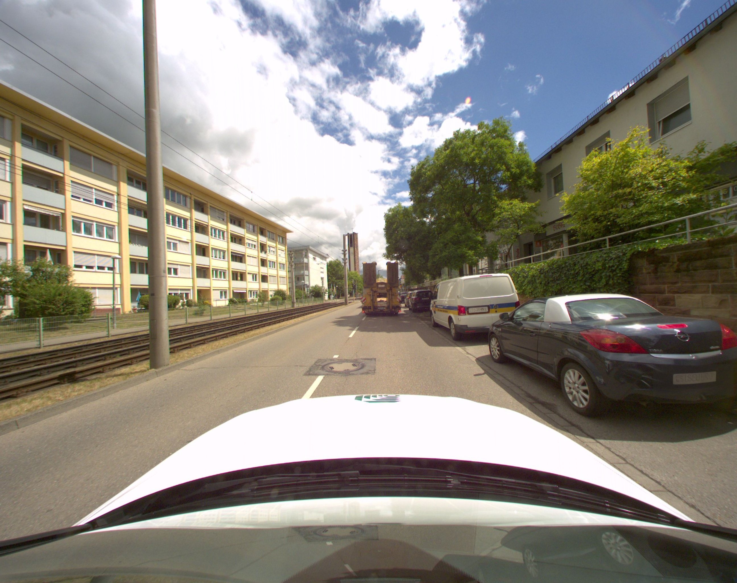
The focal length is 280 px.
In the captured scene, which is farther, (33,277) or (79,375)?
(33,277)

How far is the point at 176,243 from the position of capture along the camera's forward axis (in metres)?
29.8

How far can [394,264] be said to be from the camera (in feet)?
57.0

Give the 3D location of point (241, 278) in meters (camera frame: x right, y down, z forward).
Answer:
(-21.82, -1.83, 45.43)

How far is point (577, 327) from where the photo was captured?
11.1 ft

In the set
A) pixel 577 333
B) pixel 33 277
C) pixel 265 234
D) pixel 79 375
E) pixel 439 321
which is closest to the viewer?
pixel 577 333

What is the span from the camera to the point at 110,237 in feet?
77.6

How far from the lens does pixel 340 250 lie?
34296mm

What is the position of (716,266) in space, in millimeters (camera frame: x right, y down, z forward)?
(4933, -331, 3963)

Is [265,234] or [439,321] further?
[265,234]

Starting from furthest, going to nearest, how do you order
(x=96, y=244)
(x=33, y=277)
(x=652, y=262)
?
(x=96, y=244), (x=33, y=277), (x=652, y=262)

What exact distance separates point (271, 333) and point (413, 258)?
7800mm

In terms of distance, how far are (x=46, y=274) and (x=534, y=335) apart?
2379cm

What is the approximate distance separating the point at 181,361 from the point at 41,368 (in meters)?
3.49

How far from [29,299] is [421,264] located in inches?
863

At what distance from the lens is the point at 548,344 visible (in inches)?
150

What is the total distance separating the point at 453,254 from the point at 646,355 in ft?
31.7

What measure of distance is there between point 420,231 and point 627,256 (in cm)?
923

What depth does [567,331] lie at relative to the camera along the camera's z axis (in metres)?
3.50

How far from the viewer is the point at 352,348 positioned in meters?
7.71

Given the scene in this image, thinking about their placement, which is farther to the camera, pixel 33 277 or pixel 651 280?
pixel 33 277

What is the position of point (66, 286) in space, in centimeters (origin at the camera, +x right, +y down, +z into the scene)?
(-1590, -15, 1429)

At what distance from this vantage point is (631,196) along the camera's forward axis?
19.3 feet
